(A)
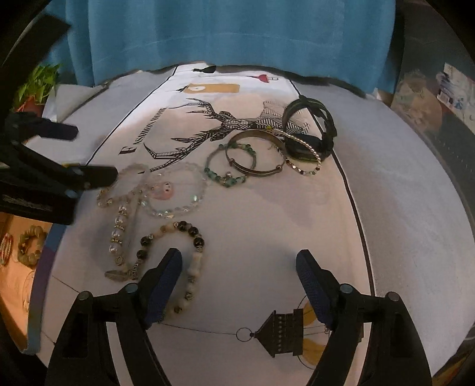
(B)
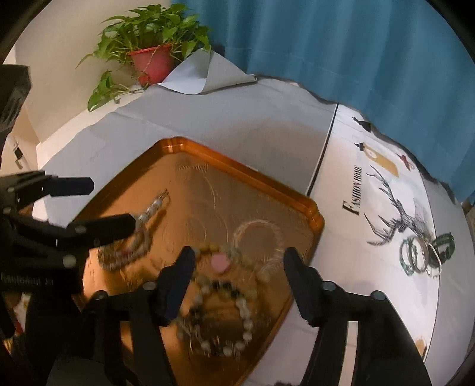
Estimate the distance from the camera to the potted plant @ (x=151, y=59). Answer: 36.0 centimetres.
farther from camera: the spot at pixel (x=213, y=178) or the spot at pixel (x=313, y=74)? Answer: The spot at pixel (x=313, y=74).
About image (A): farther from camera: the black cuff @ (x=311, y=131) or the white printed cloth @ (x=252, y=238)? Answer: The black cuff.
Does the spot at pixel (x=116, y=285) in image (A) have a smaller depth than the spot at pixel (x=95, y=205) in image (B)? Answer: Yes.
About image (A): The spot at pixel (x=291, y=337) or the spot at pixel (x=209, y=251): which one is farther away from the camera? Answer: The spot at pixel (x=209, y=251).
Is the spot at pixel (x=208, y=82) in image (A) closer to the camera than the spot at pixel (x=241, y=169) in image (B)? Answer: No.
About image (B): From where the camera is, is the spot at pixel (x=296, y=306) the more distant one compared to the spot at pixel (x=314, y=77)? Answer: No.
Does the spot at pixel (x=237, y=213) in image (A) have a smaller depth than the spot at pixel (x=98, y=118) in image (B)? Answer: Yes.
